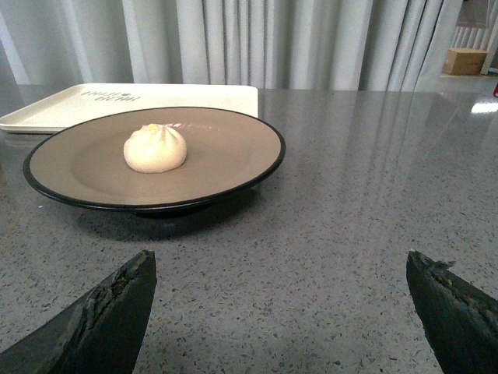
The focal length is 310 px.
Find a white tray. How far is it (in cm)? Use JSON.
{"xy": [82, 103], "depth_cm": 57.0}
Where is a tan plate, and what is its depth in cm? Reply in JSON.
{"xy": [78, 167], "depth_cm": 27.4}
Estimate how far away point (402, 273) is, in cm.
21.4
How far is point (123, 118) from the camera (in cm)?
35.2
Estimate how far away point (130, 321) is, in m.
0.084
